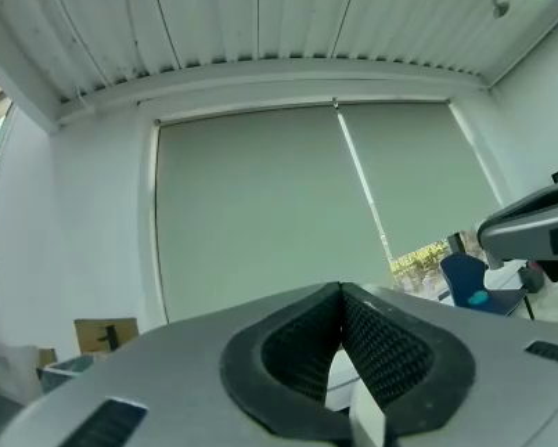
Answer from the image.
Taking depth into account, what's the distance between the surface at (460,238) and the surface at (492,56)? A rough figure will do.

Somewhere around 293 cm.

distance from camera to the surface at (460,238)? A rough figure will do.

167 cm, roughly.

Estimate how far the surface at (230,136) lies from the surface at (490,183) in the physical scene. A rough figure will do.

It's about 315 cm.

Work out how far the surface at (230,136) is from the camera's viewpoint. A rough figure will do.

It's about 186 cm away.

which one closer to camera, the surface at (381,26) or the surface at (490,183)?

The surface at (381,26) is in front.

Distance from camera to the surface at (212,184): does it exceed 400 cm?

No.

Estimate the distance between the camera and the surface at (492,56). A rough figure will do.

138 cm or so.

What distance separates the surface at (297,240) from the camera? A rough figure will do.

It's 167 cm away.

